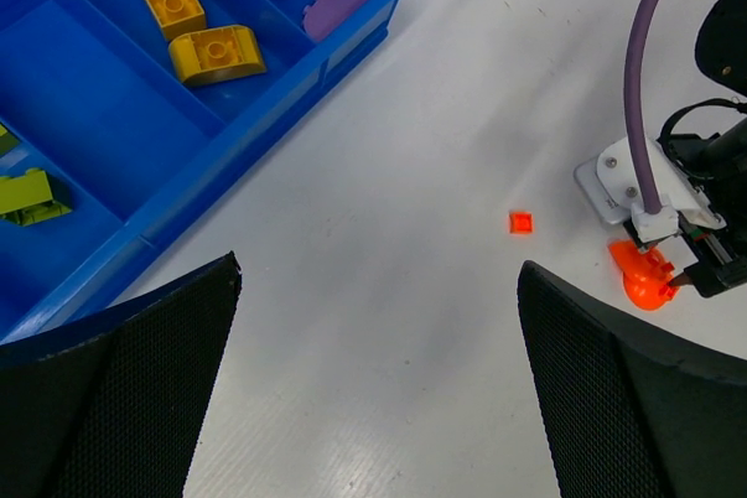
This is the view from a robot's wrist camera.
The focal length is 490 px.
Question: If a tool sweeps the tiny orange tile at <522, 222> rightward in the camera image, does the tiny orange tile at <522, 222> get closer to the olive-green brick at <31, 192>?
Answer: no

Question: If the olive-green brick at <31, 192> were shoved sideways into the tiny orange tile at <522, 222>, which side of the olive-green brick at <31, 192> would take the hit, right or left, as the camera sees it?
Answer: right

